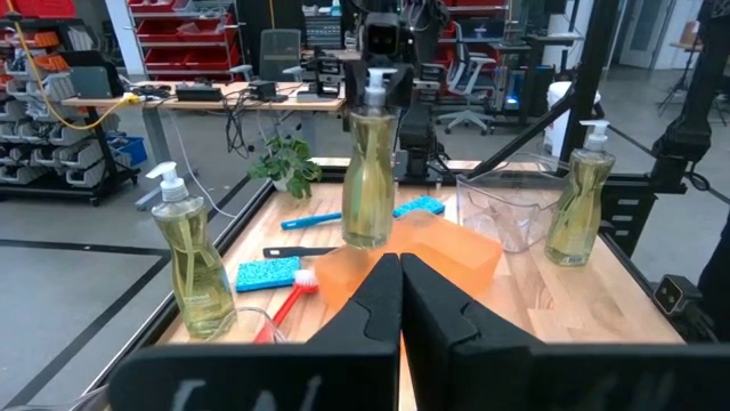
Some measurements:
**The pump bottle @ 201,287: offset from the fingertips, in the hand frame? Use a full sentence.**
Measured from the fingertips in the gripper frame, the pump bottle @ 201,287 lies 231 mm to the left, 207 mm down and 323 mm forward.

**What is the projected distance from the fingertips to the far-edge soap bottle @ 368,190 along the approach direction? Use a full sentence.**
Only counting the approach direction, the far-edge soap bottle @ 368,190 is forward of the fingertip plane by 370 mm.

**Need the left-right offset of the far-edge soap bottle @ 368,190 wrt the fingertips. Use a full sentence.**
To line the gripper up with the far-edge soap bottle @ 368,190, it needs to move 10 mm to the left.

